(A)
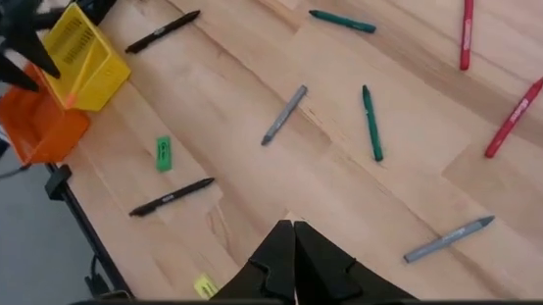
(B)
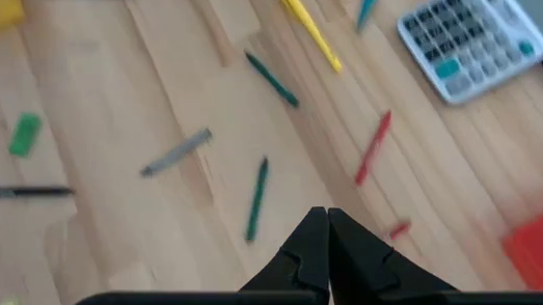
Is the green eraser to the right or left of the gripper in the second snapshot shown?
left
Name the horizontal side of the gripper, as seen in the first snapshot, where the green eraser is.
left
